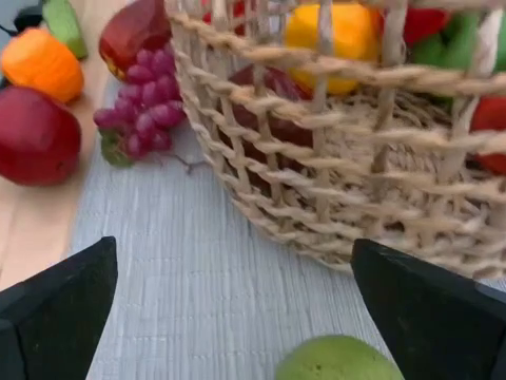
Suppose a depth sensor read the green fruit near <335, 357> as exactly as far away as the apple near <26, 132>, and the reading for the apple near <26, 132> was accurate. Was the reading for the green fruit near <335, 357> too high or too low?
a) too high b) too low
a
Suppose someone pokes the apple near <26, 132> so it slides right in the picture; does it go toward the centre or away from the centre of the frame?
a) toward the centre b) away from the centre
a
If this photo were flipped left-to-right, would the apple near <26, 132> be to the right or left of the pepper near <354, 17>?
a) left b) right
b
Suppose the image is rotated 180 degrees. Which of the pepper near <354, 17> or the green fruit near <335, 357> would end up nearer the bottom edge?
a) the pepper b) the green fruit
a
With two side-by-side cameras at this spot, which would have the smaller pixel offset between views: the green fruit near <335, 357> or the apple near <26, 132>?
a) the green fruit b) the apple
b
Hand placement for shoving the green fruit near <335, 357> toward the gripper: right or left side of it, from the camera's view?
a) left b) right
b
